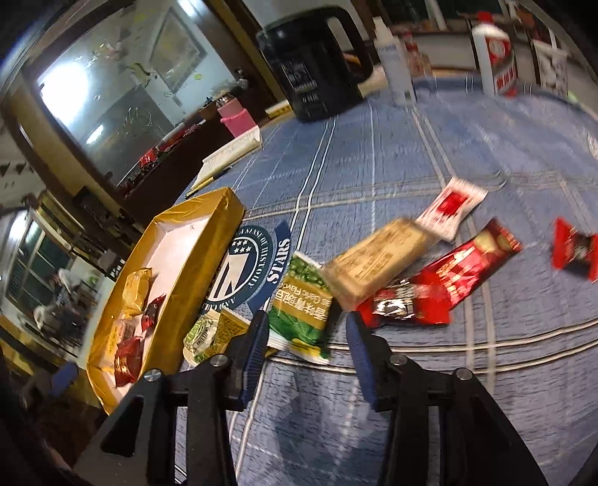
Does the green packet near (304,313) fail to be nearer the lens than the dark red snack packet near (148,319)?
no

Compared with the spot now at the image centre, does the dark red snack packet near (148,319) slip out of the picture later or earlier when the camera turns right?
earlier

If the green packet near (304,313) and the dark red snack packet near (148,319) traded places in a tray, with the dark red snack packet near (148,319) moving to where the green packet near (304,313) is, which way in the image would the dark red snack packet near (148,319) move, left or right?
right

